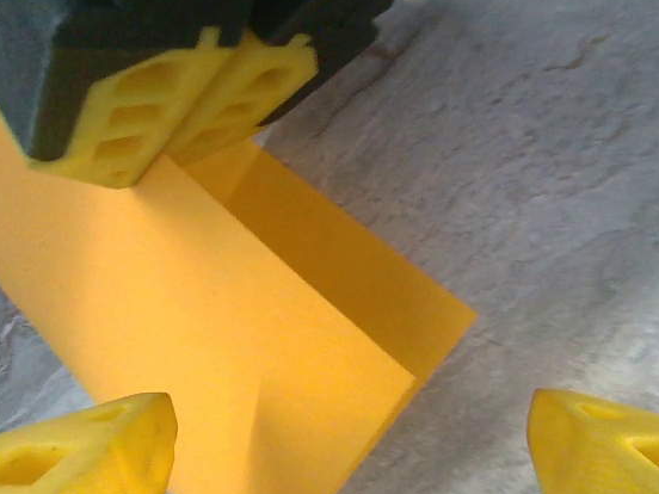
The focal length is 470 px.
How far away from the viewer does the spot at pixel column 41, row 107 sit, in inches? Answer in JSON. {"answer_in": 2.4}
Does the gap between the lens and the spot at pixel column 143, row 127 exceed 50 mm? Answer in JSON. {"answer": true}
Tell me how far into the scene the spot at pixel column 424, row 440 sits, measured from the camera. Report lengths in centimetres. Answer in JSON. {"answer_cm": 11.9}
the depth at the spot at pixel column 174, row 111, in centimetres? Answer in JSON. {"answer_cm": 7.9}
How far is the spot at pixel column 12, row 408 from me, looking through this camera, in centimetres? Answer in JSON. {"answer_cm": 16.9}
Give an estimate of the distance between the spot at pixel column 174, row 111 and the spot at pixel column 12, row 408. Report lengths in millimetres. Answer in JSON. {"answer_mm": 149}
